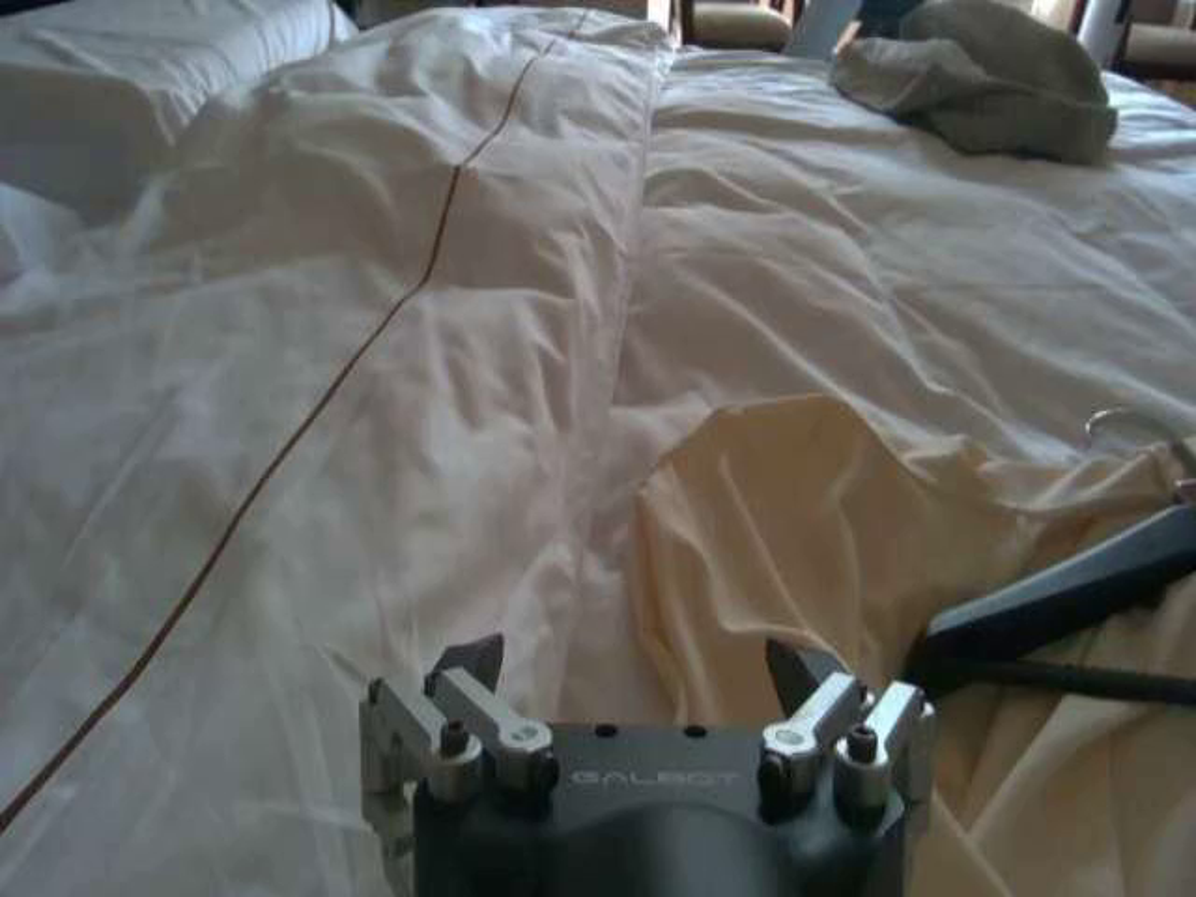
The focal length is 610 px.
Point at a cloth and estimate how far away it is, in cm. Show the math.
Position in the image: (978, 73)
Edge pixels: (902, 39), (1110, 136)
Span in pixels = √((1110 - 902)² + (136 - 39)²) = 230 px
Physical span ≈ 39.8 cm
Depth = focal length × physical span / span in pixels = 610 × 39.8 / 230 = 105.6 cm
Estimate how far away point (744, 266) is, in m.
0.59
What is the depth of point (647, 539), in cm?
34.9
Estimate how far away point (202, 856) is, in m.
0.19
